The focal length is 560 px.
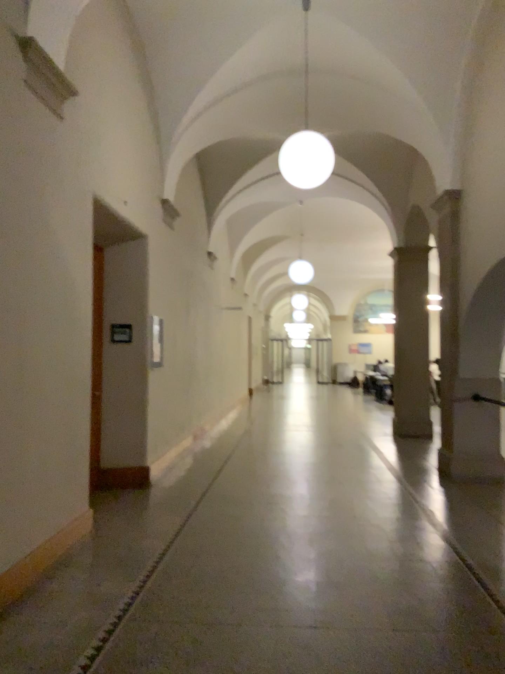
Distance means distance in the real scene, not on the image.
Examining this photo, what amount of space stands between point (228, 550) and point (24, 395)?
175 centimetres

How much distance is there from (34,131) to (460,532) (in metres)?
4.15

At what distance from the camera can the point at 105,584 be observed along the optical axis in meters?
3.37

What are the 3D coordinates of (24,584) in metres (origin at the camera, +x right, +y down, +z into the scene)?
(-1.28, 1.44, 3.18)

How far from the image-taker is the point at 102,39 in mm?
4945

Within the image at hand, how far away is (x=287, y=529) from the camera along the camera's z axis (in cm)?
438

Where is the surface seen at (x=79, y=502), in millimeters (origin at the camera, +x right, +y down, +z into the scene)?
(-1279, 1283, 4184)

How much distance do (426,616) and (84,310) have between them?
314 centimetres

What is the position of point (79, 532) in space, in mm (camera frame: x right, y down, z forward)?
(-1245, 1458, 4074)

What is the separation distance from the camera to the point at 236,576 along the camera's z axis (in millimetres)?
3494

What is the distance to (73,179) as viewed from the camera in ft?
13.6

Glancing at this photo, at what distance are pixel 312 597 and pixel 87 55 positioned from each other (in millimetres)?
4292

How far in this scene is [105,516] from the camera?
15.4ft

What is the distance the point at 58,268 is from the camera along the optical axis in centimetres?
387

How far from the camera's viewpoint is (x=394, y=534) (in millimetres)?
4281

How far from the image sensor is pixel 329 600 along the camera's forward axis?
3174mm
